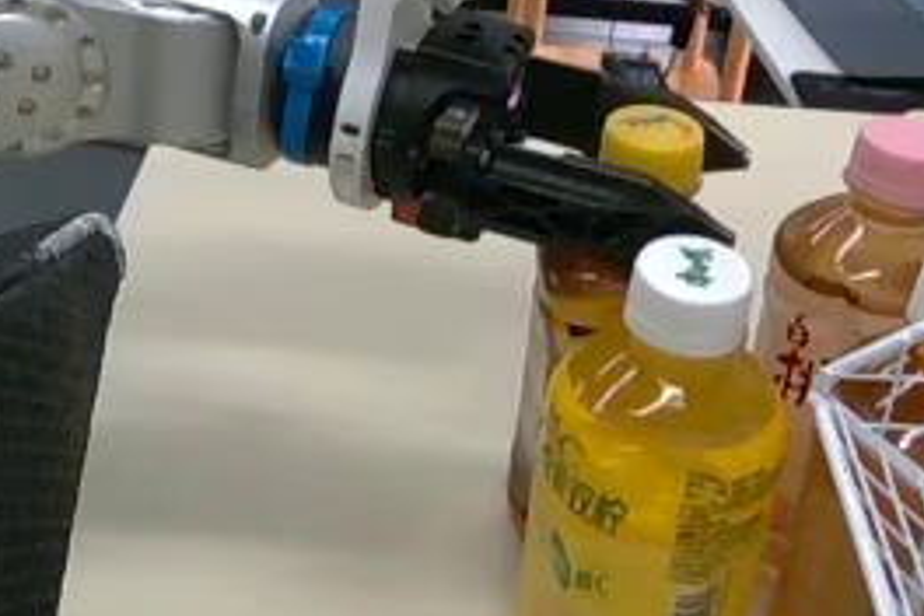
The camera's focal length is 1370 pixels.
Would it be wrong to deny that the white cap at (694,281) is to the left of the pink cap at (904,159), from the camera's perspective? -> yes
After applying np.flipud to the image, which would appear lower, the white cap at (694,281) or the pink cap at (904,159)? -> the pink cap
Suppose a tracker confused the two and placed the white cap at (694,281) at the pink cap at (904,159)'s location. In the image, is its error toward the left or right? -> right
